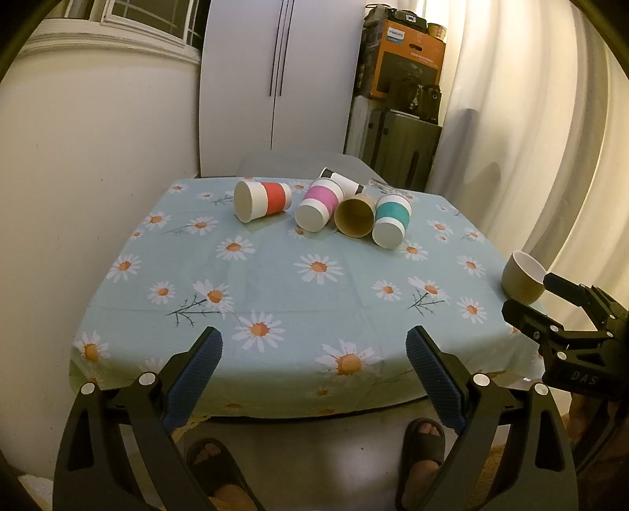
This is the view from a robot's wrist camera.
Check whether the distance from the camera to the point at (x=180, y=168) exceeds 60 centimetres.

Yes.

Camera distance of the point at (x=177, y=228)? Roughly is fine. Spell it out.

Thirty-eight centimetres.

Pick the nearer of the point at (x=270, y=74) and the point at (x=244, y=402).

The point at (x=244, y=402).

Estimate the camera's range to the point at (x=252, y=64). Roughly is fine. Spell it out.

One hundred nine centimetres.

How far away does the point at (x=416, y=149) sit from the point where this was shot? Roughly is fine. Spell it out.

One hundred twelve centimetres.

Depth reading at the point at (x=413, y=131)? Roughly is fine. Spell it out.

One hundred five centimetres.

